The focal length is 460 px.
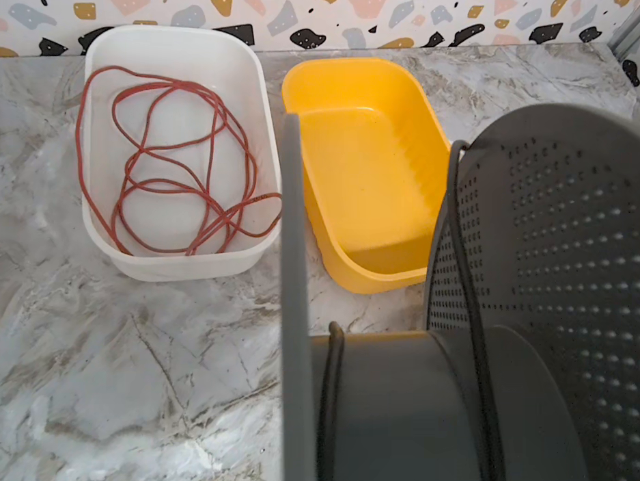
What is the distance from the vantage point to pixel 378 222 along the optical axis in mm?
498

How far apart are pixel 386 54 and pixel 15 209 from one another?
18.43 inches

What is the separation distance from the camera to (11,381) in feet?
1.16

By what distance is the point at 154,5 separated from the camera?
1.656 ft

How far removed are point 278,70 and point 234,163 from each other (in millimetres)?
152

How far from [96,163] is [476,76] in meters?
0.51

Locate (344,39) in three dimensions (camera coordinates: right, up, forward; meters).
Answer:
(0.033, 0.250, 0.628)

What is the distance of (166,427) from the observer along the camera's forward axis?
365mm

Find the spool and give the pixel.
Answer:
(408, 448)

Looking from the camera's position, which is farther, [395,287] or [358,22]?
[358,22]

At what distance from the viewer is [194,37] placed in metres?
0.48

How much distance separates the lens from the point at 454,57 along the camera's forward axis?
25.99 inches

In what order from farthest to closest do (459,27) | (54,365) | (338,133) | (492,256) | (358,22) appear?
(459,27) > (358,22) > (338,133) > (54,365) > (492,256)

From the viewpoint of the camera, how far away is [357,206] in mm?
501

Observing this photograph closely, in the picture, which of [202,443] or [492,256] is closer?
[492,256]

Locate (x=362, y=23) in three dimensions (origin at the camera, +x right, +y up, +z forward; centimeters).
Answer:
(5.5, 26.4, 61.4)

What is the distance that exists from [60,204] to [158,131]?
0.384ft

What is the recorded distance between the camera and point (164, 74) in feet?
1.64
